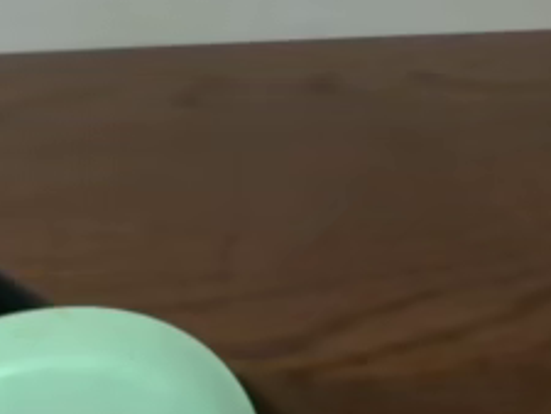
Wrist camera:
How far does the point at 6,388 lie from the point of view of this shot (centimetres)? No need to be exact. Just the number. 29
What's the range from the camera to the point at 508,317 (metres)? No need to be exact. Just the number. 0.35
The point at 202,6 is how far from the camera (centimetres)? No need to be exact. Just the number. 59
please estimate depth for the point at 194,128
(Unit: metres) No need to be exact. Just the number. 0.49
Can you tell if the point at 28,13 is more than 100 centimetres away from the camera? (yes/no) No
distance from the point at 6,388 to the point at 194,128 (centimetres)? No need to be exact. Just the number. 24
